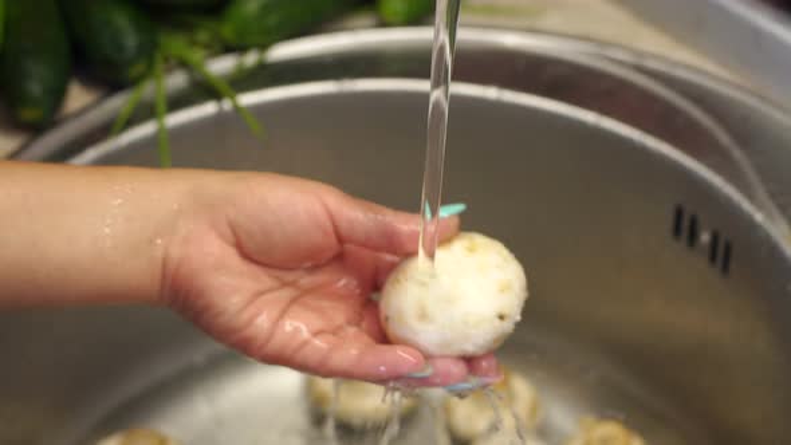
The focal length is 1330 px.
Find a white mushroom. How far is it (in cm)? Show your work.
Pixel: (455, 298)
Edges: (382, 323), (524, 274)
Apparent span = sqrt((524 - 382)^2 + (323 - 274)^2) = 150 px
Real span ≈ 6.0 cm
Depth = focal length * real span / apparent span = 1330 * 6.0 / 150 = 53.2 cm
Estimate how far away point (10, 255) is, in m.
0.530
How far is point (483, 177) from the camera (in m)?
0.658
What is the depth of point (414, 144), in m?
0.656
